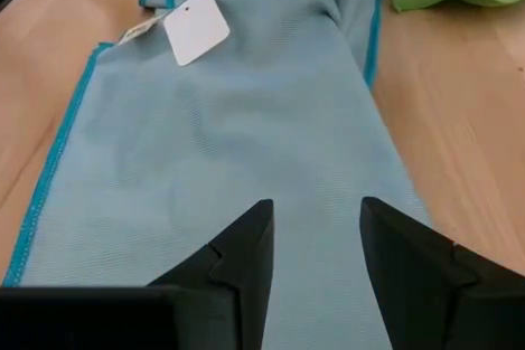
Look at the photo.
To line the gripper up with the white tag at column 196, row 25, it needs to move six centimetres left.
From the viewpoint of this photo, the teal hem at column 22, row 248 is seventeen centimetres away.
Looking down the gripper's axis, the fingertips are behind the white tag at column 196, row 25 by thirteen centimetres.
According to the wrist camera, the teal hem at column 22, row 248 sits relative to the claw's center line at five centimetres down.
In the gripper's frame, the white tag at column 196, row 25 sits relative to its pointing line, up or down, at five centimetres up.
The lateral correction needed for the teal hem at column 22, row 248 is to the left.
